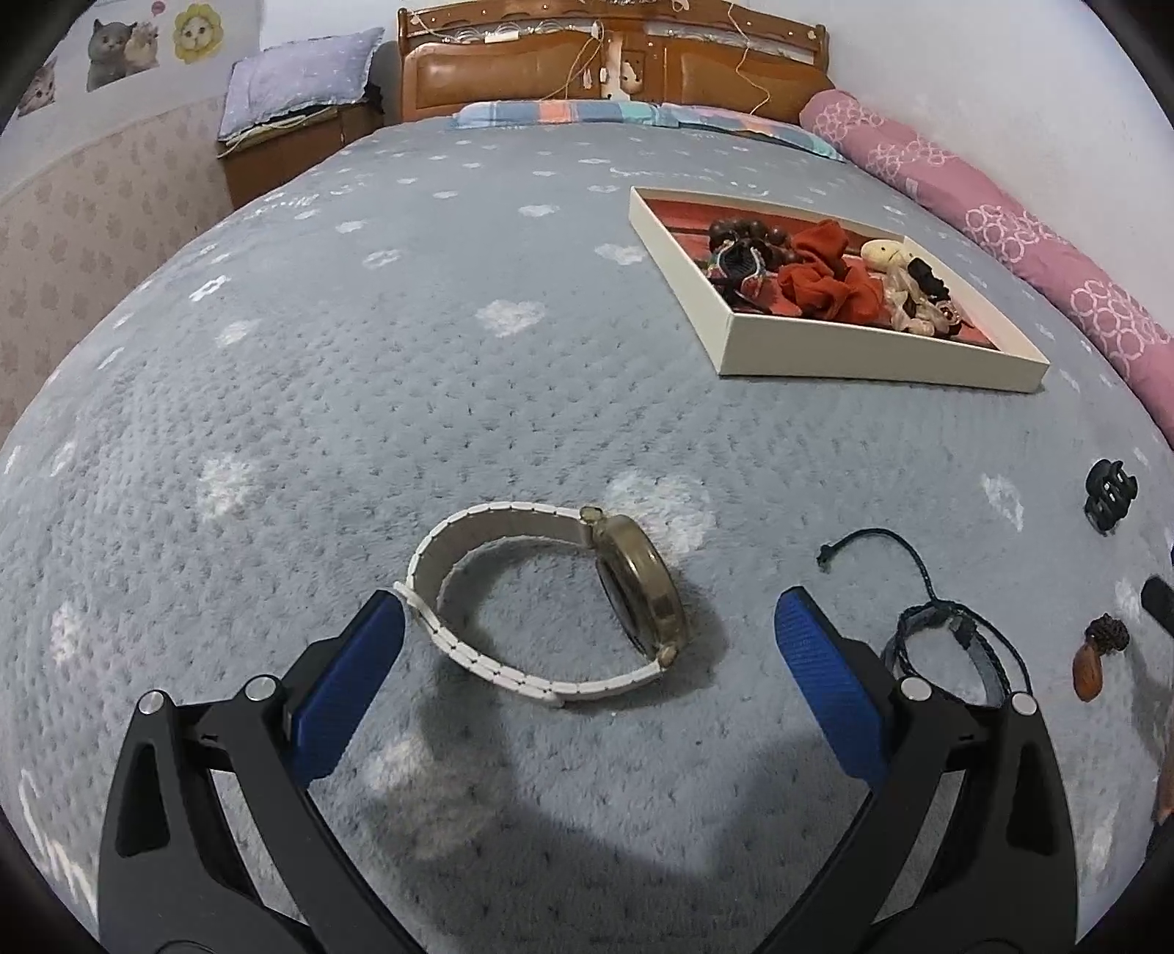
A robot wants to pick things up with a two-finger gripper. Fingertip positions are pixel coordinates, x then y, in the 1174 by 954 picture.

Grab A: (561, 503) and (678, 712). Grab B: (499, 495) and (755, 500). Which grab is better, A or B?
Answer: A

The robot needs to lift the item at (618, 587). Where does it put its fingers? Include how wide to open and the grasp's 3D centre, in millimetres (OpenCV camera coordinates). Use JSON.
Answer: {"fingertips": [[446, 727], [621, 509]], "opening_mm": 87, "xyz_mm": [-12, 40, 124]}

